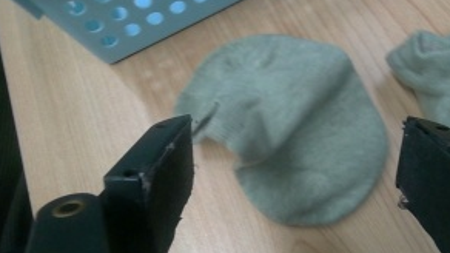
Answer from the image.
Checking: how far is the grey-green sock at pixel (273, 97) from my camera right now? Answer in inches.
6.2 inches

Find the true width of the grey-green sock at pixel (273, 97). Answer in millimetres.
78 millimetres

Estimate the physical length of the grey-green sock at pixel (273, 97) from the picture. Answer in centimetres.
11.4 centimetres

